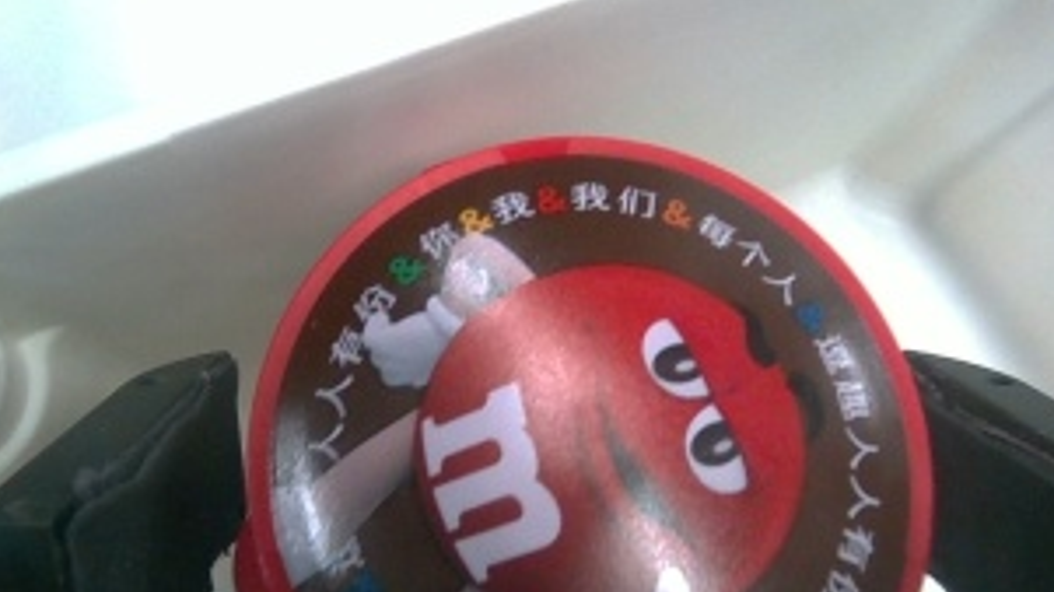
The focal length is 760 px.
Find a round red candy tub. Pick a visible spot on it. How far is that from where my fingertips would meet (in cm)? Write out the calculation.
Where the fingertips would meet: pixel (555, 390), depth ≈ 11.2 cm
Round red candy tub: pixel (579, 453), depth ≈ 6.8 cm
Forward = object depth - fingertip depth = 6.8 - 11.2 = -4.4 cm
Right of the fingertips ≈ -0.1 cm
Down from the fingertips ≈ 0.3 cm
Distance = √(forward² + right² + down²) = √((-4.4)² + (-0.1)² + 0.3²) = 4.4 cm
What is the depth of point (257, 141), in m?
0.077
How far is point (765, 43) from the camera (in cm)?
10.2
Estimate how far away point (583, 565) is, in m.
0.066
